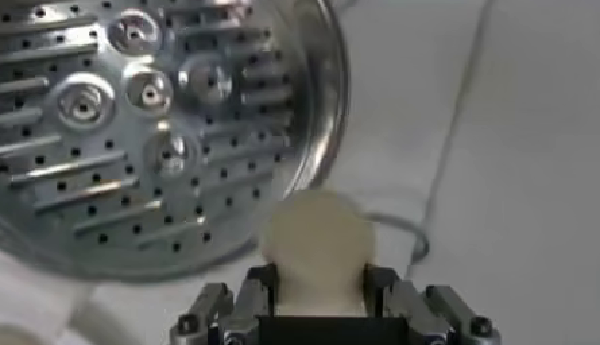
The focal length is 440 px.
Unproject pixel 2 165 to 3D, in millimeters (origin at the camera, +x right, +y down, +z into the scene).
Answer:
(-215, -5, 316)

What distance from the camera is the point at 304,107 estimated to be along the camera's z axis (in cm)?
36.1

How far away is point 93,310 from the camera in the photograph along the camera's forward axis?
1.464 feet

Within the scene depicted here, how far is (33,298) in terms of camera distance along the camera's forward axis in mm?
421

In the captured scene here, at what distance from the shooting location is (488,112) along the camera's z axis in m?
0.648

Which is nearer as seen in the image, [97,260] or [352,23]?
[97,260]

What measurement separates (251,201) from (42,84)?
0.601 feet

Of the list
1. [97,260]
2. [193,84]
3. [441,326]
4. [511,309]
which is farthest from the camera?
[511,309]

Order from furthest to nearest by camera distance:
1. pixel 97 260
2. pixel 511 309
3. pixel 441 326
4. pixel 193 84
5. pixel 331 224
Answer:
pixel 511 309
pixel 193 84
pixel 97 260
pixel 331 224
pixel 441 326

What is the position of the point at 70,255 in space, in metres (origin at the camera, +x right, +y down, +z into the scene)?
(-0.163, 0.059, 0.313)

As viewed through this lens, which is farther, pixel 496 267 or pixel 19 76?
pixel 496 267

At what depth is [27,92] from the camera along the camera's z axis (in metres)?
0.330

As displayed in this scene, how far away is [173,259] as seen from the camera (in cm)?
33.9

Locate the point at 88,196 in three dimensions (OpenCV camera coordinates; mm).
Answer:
(-160, 18, 332)

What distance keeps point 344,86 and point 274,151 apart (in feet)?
0.263

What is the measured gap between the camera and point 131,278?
0.316m

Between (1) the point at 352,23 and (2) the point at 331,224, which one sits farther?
(1) the point at 352,23

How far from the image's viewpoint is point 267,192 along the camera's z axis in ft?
1.185

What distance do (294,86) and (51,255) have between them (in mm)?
222

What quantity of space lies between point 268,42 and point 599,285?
1.942 feet

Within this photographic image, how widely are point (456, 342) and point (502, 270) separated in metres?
0.498

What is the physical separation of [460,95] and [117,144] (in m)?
0.487

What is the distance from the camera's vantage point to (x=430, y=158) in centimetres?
60.5
